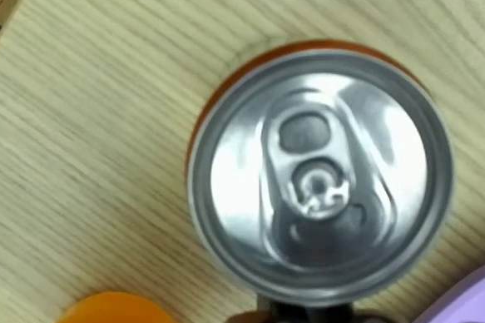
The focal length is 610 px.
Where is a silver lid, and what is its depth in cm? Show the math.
Position in the image: (321, 174)
Endpoints: (235, 276), (405, 74)
Size in the image = √((405 − 235)² + (276 − 74)²) = 264 px
Actual size ≈ 5.5 cm
Distance from the camera = focal length × actual size ÷ size in the image = 610 × 5.5 ÷ 264 = 12.7 cm
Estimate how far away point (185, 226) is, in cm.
24.3
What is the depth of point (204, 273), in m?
0.249
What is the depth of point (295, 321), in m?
0.133
